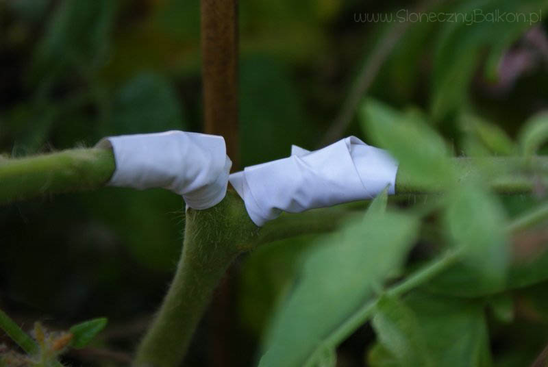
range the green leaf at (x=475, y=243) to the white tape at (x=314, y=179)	9.4 cm
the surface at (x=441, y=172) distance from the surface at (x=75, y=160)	11.8 cm
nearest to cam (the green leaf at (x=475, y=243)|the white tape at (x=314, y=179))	the green leaf
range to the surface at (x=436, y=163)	27.6 cm
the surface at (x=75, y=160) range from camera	31.6 cm
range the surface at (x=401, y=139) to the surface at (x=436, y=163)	1.3 cm
